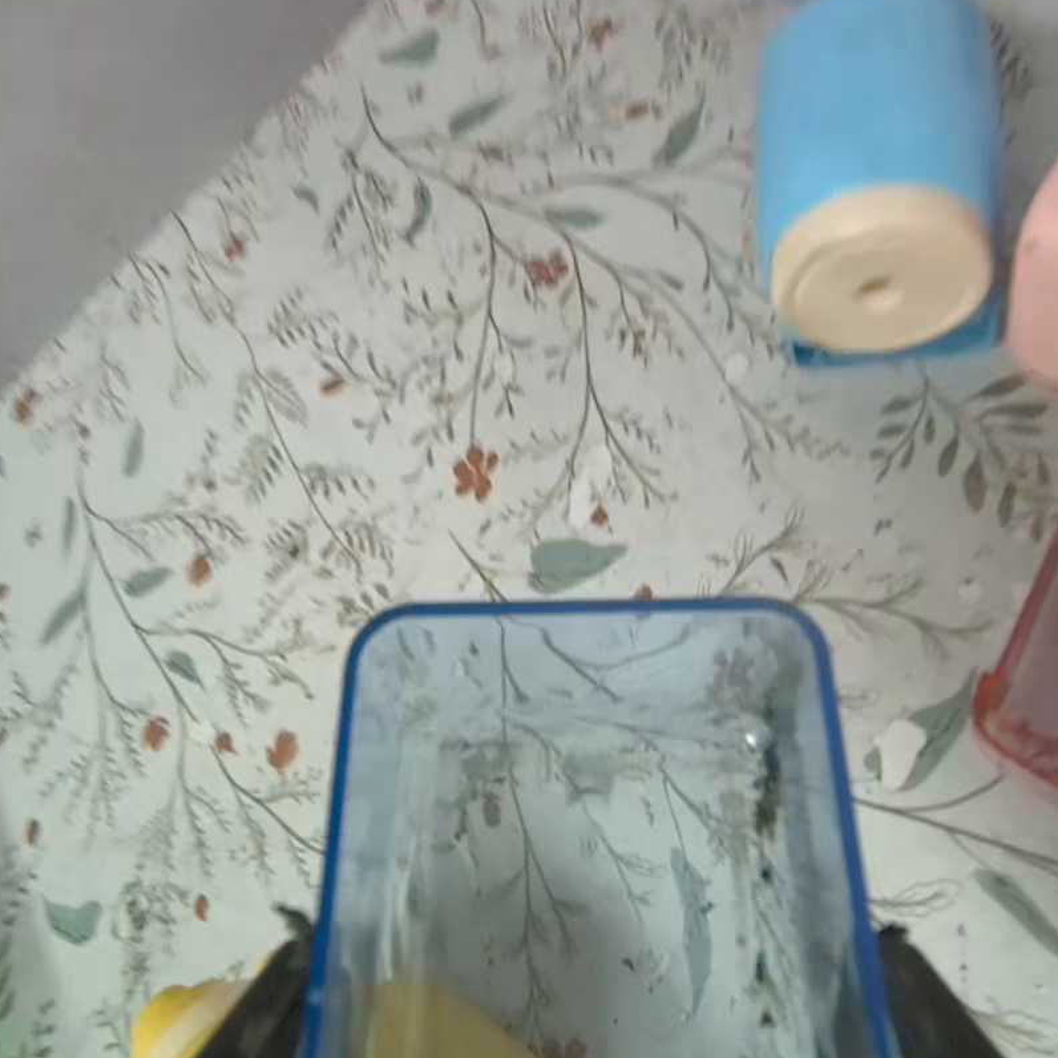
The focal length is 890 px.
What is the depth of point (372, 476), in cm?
31.8
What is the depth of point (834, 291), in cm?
20.5
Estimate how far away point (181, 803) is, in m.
0.298
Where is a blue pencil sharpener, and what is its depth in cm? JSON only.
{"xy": [877, 164], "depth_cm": 18.9}
